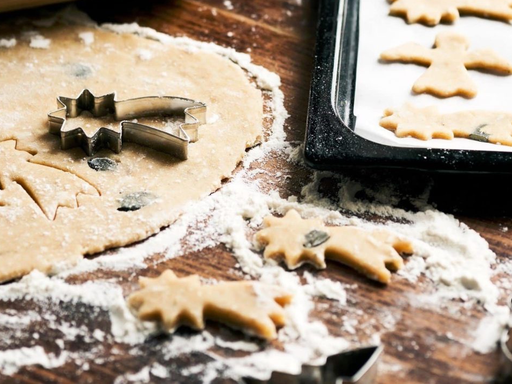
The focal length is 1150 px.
What's the range from the camera to the cut-out shape in dough at pixel (210, 303)? Report lengths in metres. 0.459 meters
If you measured the cut-out shape in dough at pixel (210, 303) with a tape, what would you get along its longest side? Report lengths in metres. 0.062 meters
